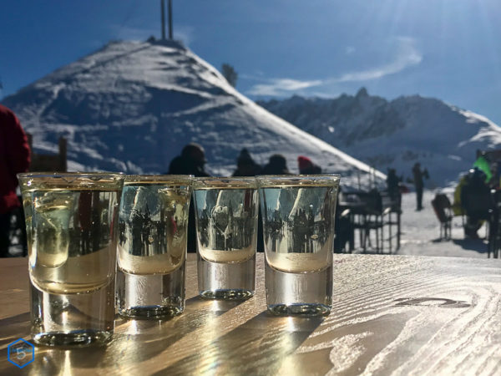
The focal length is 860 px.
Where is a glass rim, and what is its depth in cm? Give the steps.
Position in the image: (70, 180)
Endpoints: (18, 180), (123, 180)
Apparent size = 123 - 18 = 105 px
True size ≈ 4.4 cm
Distance from the camera = focal length · true size / apparent size = 860 · 4.4 / 105 = 36.0 cm
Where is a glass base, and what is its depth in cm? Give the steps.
Position in the image: (73, 317)
Endpoints: (32, 320), (113, 314)
Apparent size = √((113 - 32)² + (320 - 314)²) = 81 px
True size ≈ 3.4 cm
Distance from the camera = focal length · true size / apparent size = 860 · 3.4 / 81 = 36.1 cm
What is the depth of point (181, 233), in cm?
41.8
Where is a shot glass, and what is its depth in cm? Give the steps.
Position in the image: (71, 255)
Endpoints: (71, 173), (71, 345)
Apparent size = 345 - 173 = 172 px
True size ≈ 7.2 cm
Distance from the camera = focal length · true size / apparent size = 860 · 7.2 / 172 = 36.0 cm
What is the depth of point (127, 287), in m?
0.411
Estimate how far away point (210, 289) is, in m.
0.461
